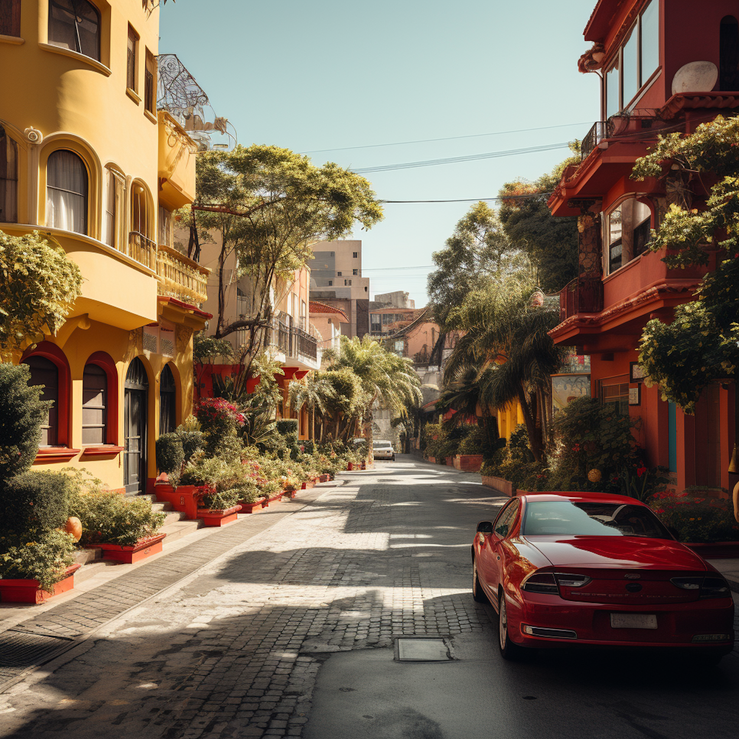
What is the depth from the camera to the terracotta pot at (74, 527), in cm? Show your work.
Edges: (75, 517), (75, 541)
Physical size across the line of sight: about 32.5 cm
Size in the image = 541 - 517 = 24 px
Focal length: about 750 px
Depth = focal length * physical size / size in the image = 750 * 32.5 / 24 = 1015.6 cm
